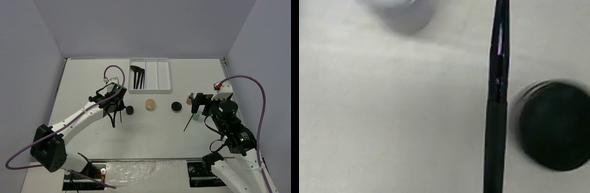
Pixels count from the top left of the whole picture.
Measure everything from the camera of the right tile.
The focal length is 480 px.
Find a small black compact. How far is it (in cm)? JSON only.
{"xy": [557, 124], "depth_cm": 23.3}
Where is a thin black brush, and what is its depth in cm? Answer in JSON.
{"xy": [497, 93], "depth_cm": 16.2}
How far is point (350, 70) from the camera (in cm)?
24.6
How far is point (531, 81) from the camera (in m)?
0.260
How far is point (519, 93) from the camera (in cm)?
26.0
